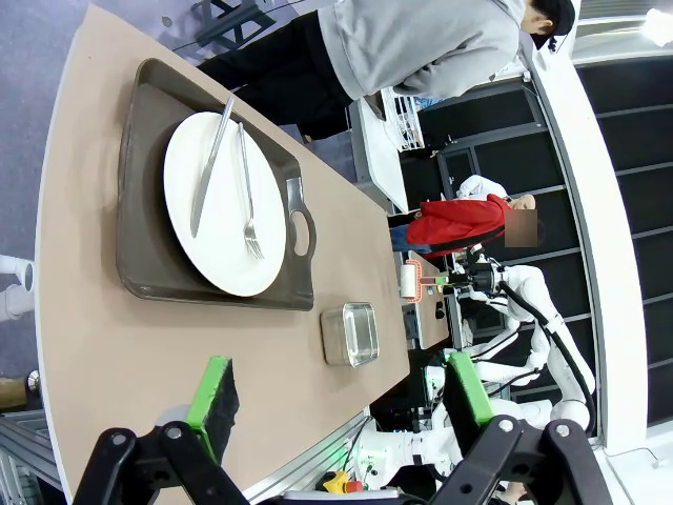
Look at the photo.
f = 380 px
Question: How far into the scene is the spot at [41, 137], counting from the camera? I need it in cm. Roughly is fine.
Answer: That's 102cm.

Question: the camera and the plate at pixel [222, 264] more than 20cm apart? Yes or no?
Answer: yes

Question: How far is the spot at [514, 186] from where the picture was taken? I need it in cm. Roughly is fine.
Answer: I'd estimate 441cm.

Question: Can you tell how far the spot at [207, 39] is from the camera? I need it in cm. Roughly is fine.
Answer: Roughly 183cm from the viewpoint.

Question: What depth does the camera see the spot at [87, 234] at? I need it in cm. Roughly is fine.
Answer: It's roughly 31cm from the lens.

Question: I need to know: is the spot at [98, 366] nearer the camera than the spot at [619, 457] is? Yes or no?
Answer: yes

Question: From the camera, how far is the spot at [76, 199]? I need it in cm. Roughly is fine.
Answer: 30cm or so.

